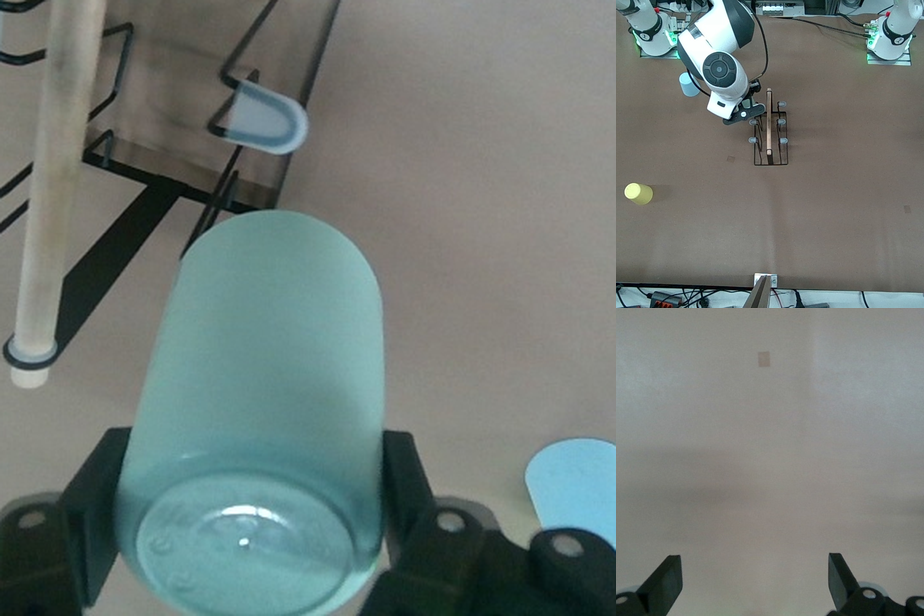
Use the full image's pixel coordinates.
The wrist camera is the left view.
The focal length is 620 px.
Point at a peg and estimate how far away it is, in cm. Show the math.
Location: (264, 117)
Edges: (250, 147), (274, 92)
Size in the image = sqrt((274 - 250)**2 + (147 - 92)**2) = 60 px
Real size ~ 2.0 cm
Distance from the camera = focal length * real size / size in the image = 620 * 2.0 / 60 = 20.7 cm
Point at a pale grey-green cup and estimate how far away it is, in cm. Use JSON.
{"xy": [261, 393], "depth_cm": 13.1}
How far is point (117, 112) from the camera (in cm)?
36.6
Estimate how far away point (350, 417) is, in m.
0.135
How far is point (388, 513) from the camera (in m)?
0.131
